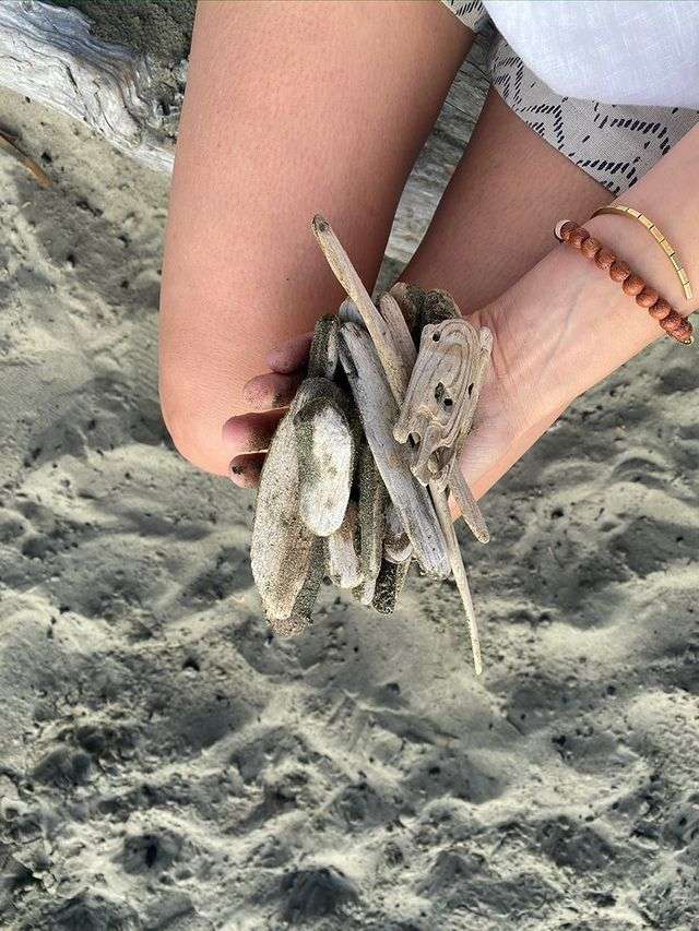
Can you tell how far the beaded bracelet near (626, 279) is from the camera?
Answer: Somewhere near 47.4cm.
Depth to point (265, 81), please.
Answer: About 51.2cm.
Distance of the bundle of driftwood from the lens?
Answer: It's about 47.6cm away.
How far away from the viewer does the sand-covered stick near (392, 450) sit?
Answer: Roughly 47.5cm.
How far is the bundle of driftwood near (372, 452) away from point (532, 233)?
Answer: approx 14.0cm
